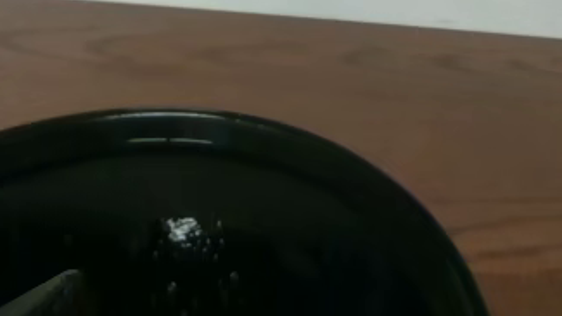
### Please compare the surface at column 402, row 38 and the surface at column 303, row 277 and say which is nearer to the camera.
The surface at column 303, row 277.

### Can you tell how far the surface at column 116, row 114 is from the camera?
16.0 inches.

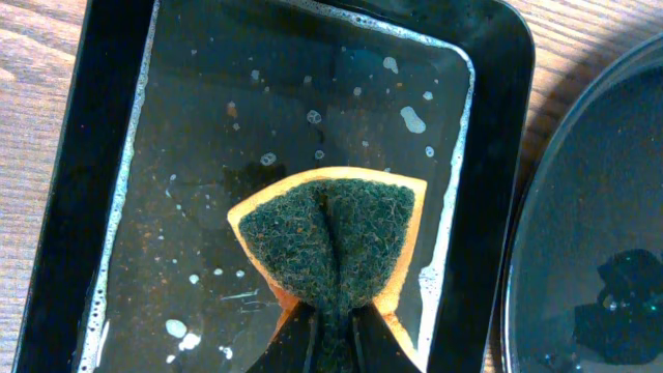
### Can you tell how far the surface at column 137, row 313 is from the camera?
6.1 inches.

